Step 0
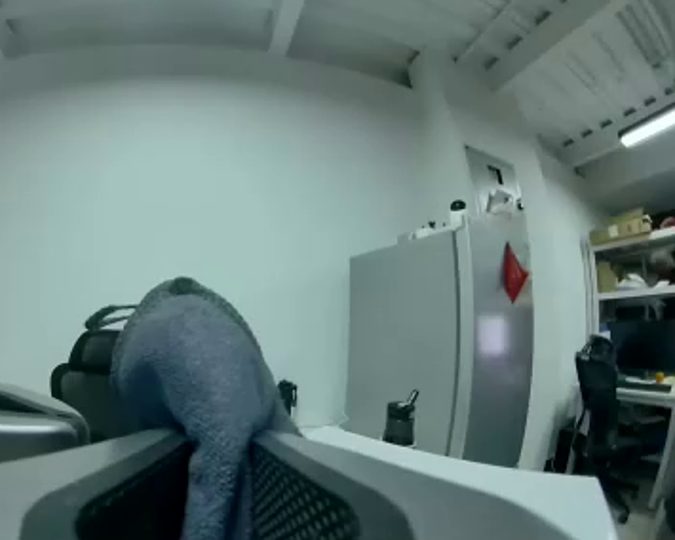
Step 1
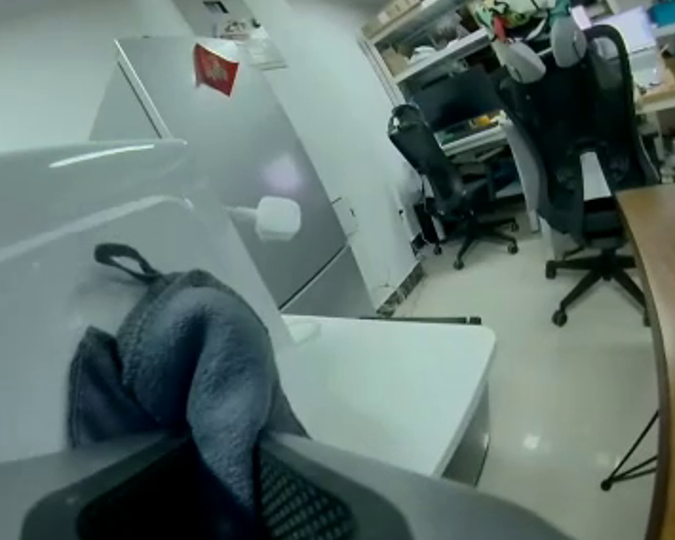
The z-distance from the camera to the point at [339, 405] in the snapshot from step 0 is 4.2 feet.
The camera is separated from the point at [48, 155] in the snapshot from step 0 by 2.8 feet.
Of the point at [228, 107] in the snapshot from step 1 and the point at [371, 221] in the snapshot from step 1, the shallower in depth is the point at [228, 107] in the snapshot from step 1.
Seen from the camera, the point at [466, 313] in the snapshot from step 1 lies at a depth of 5.3 feet.
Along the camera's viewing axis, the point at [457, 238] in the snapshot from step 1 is 8.2 feet out.
